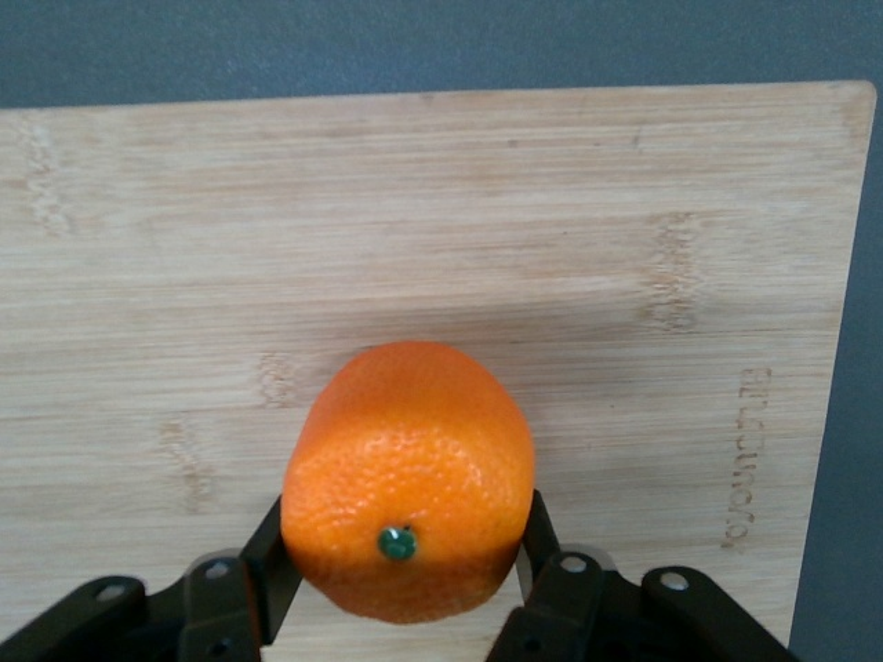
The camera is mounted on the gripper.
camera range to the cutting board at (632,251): 16.1 centimetres
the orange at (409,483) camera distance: 11.4 centimetres
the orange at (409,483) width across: 5.7 centimetres
